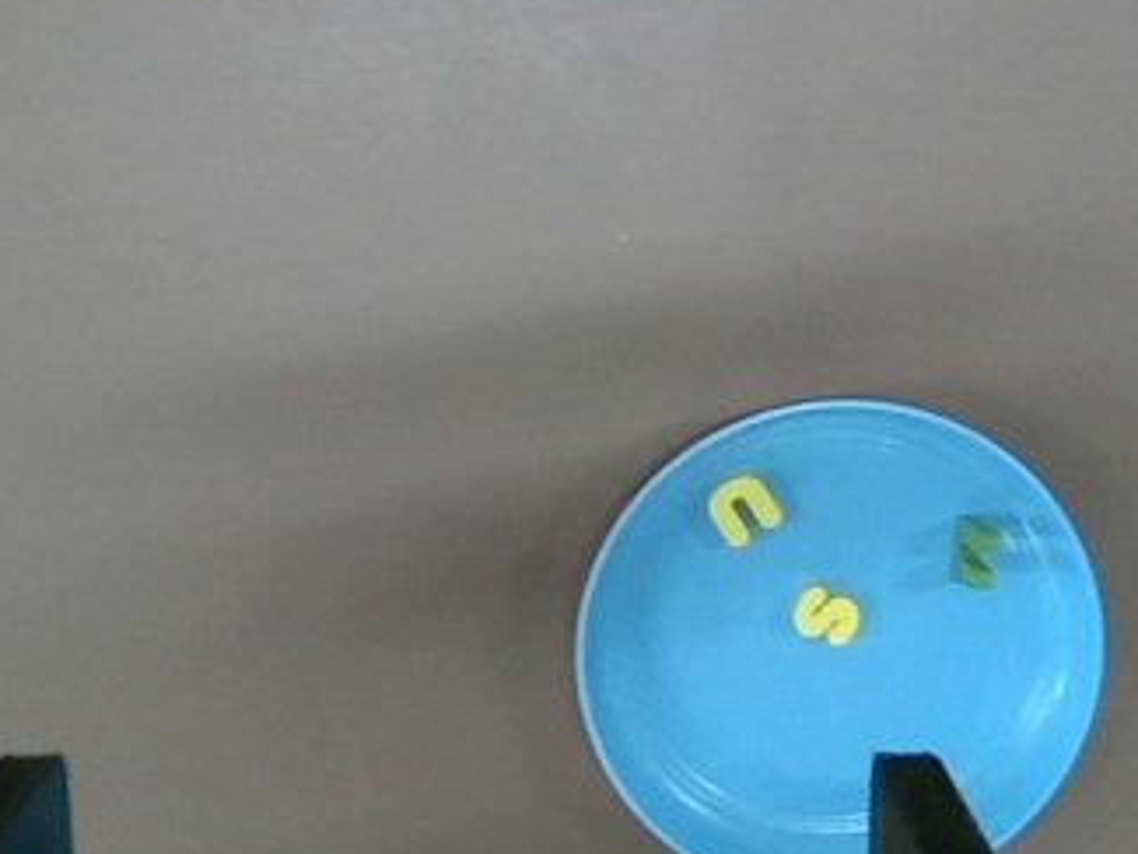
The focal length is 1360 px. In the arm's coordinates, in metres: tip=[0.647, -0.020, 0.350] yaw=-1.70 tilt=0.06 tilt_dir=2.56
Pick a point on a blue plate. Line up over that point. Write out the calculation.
Blue plate: at (842, 586)
Spot straight below the gripper: (557, 305)
Error right in the picture ≈ 0.108 m
Error up in the picture ≈ -0.110 m
Picture right, in the arm's axes = (cos(yaw), sin(yaw)) = (cos(-1.70), sin(-1.70)) = (-0.129, -0.992)
Picture up, in the arm's axes = (-sin(yaw), cos(yaw)) = (0.992, -0.129)
Move = error right · picture right + error up · picture up = 0.108 · (-0.129, -0.992) + (-0.110) · (0.992, -0.129) = (-0.123, -0.093) m
Goal = tip + move = (0.647, -0.020) + (-0.123, -0.093) = (0.524, -0.113) m
Length of the move = √((-0.123)² + (-0.093)²) = 0.154 m
Lined up to begin with (within 0.02 m)? 0.154 ≥ 0.02, so no
